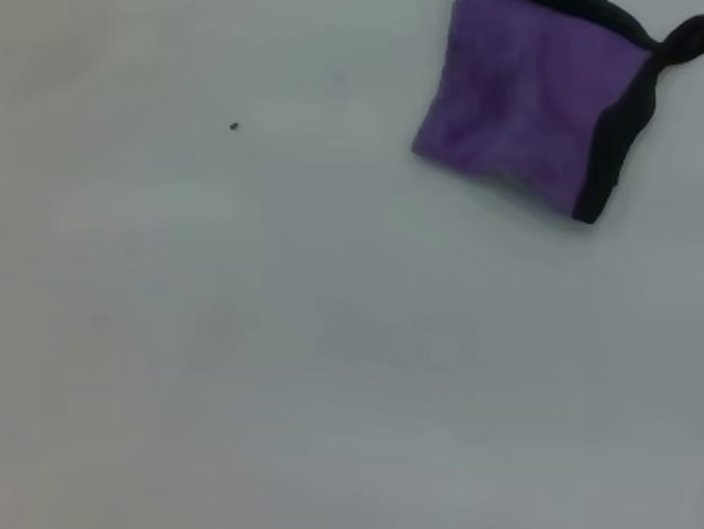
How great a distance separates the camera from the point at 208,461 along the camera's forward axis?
1.663ft

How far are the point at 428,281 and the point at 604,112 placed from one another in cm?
11.6

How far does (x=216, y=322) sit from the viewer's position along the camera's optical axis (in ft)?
1.764

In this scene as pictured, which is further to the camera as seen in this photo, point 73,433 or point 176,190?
point 176,190

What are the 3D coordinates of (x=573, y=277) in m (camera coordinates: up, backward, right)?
(-0.006, -0.527, 0.096)

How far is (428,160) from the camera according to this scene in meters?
0.565

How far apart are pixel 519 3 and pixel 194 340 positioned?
8.97 inches

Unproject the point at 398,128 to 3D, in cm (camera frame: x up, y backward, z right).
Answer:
(6.4, -57.6, 2.2)

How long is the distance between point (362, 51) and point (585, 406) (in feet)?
0.698

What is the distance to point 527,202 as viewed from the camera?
21.56 inches

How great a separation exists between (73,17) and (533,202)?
258 millimetres

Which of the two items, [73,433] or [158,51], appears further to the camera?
[158,51]

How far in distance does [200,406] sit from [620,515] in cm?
17.6

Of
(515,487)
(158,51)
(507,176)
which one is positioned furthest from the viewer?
(158,51)

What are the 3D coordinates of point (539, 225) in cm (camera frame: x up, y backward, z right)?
(1.7, -54.1, 8.3)

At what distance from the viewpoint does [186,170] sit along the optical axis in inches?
22.77

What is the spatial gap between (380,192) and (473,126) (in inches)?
2.14

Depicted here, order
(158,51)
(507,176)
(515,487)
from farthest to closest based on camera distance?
(158,51) > (507,176) > (515,487)

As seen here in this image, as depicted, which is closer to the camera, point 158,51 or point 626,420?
point 626,420

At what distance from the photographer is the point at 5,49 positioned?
0.627 metres

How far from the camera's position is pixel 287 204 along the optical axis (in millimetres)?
562

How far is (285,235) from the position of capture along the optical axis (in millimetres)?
555

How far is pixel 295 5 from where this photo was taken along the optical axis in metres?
0.620
